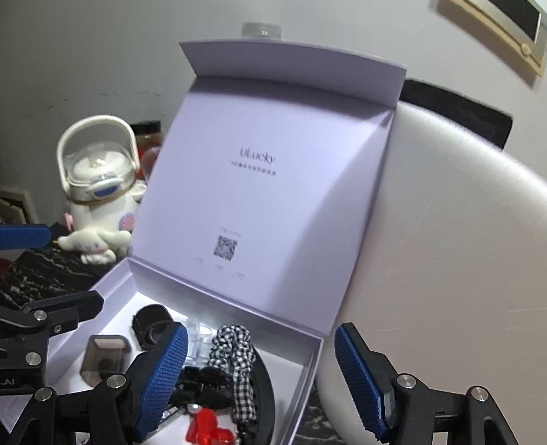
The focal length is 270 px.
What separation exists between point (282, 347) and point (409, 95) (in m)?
0.286

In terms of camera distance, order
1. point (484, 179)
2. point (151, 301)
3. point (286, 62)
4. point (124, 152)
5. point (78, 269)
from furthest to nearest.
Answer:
point (78, 269)
point (151, 301)
point (124, 152)
point (286, 62)
point (484, 179)

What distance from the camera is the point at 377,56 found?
0.346m

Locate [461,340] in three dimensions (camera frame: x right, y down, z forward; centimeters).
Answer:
(9.8, 5.6, 10.4)

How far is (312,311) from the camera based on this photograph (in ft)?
0.717

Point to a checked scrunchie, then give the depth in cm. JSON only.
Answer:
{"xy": [234, 358], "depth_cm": 20.3}

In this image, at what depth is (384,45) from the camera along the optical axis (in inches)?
13.13

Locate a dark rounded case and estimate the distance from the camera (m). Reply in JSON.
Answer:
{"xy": [153, 325], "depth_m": 0.217}

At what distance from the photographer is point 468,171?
0.098 m

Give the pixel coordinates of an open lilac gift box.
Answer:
(298,394)

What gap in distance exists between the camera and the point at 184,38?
0.375 m

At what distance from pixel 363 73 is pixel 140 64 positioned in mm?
417

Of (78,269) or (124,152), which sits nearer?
(124,152)

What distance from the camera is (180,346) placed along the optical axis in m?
0.099

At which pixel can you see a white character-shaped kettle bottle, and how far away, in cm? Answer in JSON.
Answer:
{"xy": [102, 191], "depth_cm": 22.6}

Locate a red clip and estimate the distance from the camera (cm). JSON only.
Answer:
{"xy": [210, 438], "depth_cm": 14.9}

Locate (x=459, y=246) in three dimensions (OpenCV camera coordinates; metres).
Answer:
(0.089, 0.009, 0.107)

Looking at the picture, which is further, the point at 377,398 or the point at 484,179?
the point at 484,179

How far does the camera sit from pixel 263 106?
258mm

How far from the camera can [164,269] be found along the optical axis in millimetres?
252

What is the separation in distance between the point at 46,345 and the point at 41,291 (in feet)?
0.932

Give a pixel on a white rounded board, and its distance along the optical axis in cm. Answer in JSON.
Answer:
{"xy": [465, 262], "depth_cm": 10.4}

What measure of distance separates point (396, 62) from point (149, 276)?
45.8 cm
